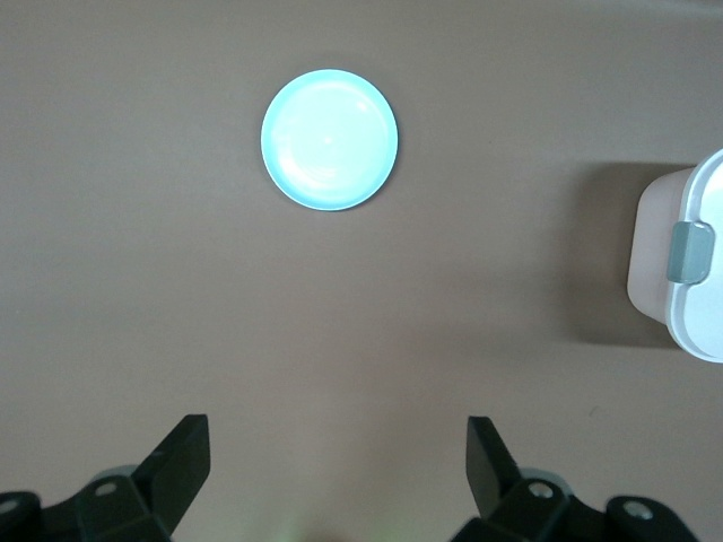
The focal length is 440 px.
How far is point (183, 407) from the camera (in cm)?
67.0
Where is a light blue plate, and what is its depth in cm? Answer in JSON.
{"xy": [330, 140], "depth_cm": 59.6}
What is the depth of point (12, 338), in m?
0.664
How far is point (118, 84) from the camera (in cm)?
60.4
